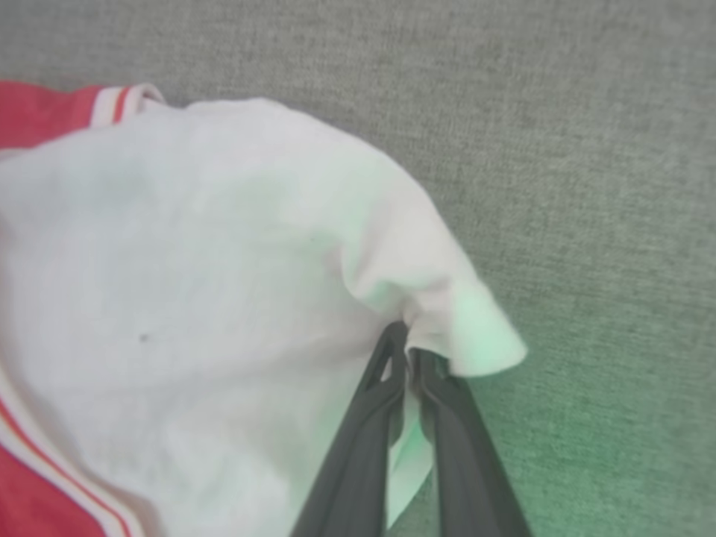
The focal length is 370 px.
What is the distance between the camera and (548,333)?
90 millimetres

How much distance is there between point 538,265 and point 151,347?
4.15 inches

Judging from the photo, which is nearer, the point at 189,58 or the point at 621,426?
the point at 621,426

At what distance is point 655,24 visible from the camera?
0.274 feet

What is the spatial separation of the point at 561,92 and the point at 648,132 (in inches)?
0.94

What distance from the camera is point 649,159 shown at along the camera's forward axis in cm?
8.3

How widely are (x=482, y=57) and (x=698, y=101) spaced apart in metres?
0.056

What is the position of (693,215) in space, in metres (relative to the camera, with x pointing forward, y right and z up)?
(0.081, 0.083, 0.013)

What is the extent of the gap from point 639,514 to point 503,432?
41 mm

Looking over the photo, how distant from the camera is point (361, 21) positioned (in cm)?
10.3

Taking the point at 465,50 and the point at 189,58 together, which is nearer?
the point at 465,50

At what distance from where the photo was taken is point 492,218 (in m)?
0.093

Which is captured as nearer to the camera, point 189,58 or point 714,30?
point 714,30

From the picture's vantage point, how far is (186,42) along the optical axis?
0.385ft

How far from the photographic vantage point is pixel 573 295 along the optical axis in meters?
0.088

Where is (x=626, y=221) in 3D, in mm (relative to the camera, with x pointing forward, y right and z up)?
(85, 67, 12)

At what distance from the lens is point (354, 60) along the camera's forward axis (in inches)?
4.07

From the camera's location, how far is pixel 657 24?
0.084 metres

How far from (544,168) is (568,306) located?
36mm

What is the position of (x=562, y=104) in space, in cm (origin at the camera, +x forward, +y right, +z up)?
(8.9, 5.3, 4.2)

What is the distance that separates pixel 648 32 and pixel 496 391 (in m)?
0.102
